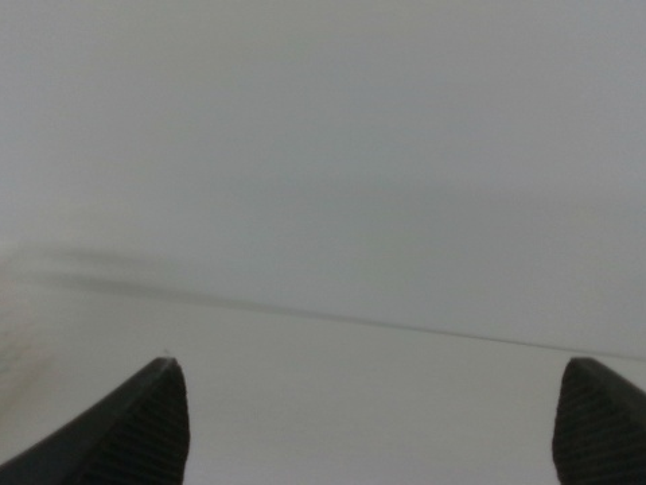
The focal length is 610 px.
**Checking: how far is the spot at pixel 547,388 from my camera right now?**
roughly 55.6 cm

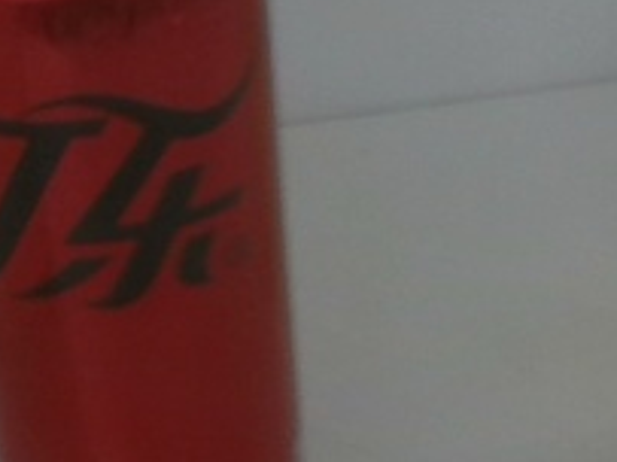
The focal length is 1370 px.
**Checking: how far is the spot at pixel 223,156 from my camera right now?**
roughly 19.5 cm

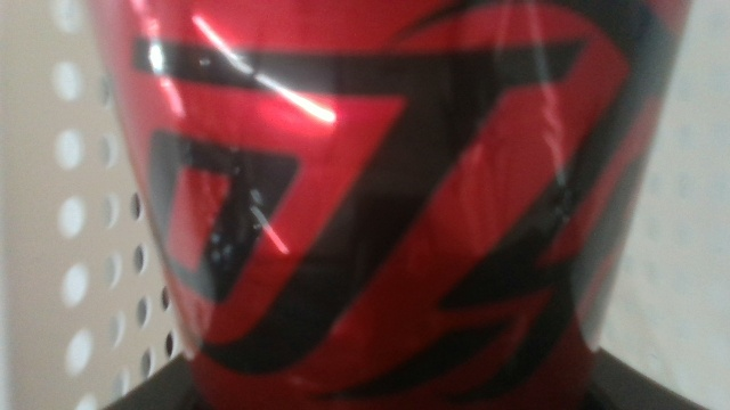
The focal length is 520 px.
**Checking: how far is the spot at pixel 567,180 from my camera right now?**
roughly 16.5 cm

